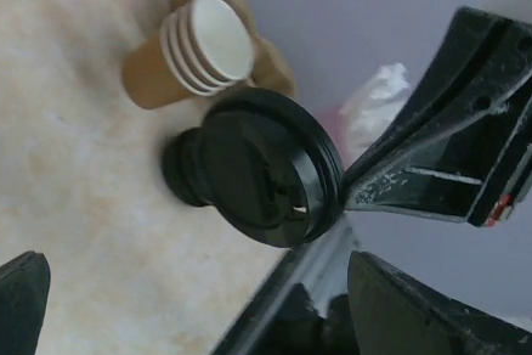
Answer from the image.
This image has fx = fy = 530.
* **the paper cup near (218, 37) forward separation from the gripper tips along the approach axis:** 36.5 centimeters
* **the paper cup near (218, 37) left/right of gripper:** Right
